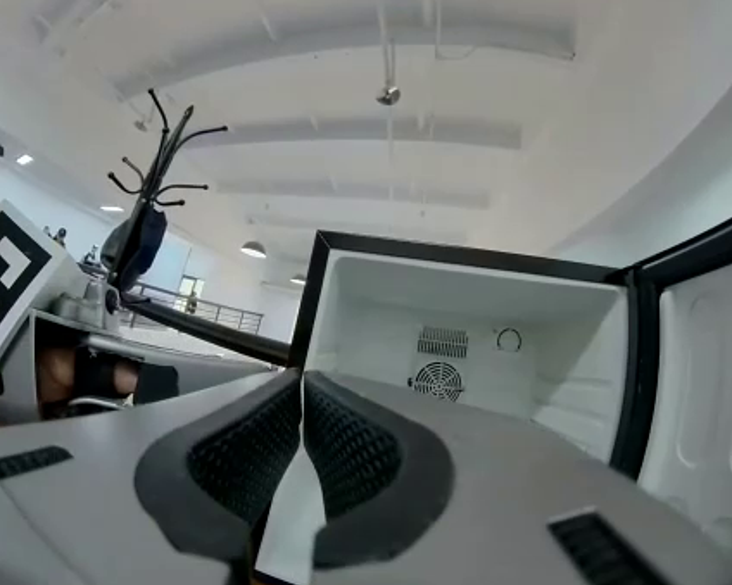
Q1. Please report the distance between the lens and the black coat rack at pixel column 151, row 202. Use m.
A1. 0.66

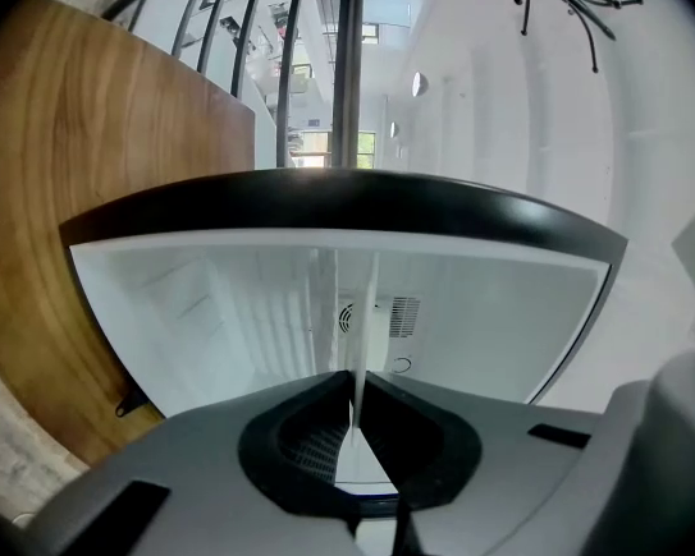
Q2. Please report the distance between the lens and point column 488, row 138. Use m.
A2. 2.98

